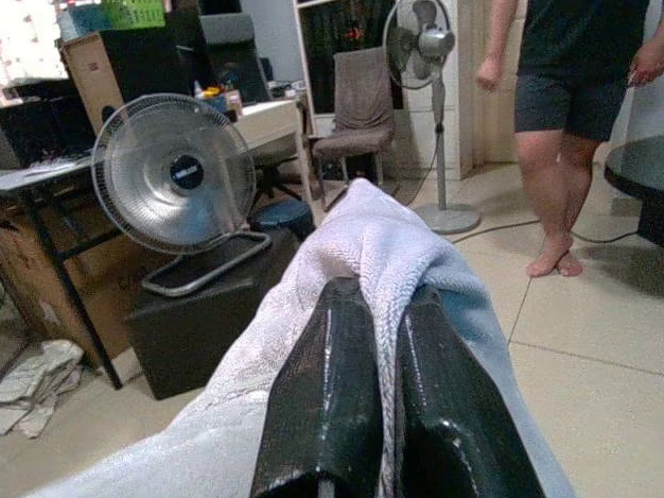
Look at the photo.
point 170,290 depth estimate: 115.8cm
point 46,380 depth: 127.3cm
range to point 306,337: 7.1cm
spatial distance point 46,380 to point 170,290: 50.4cm
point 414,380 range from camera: 6.4cm
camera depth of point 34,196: 111.0cm
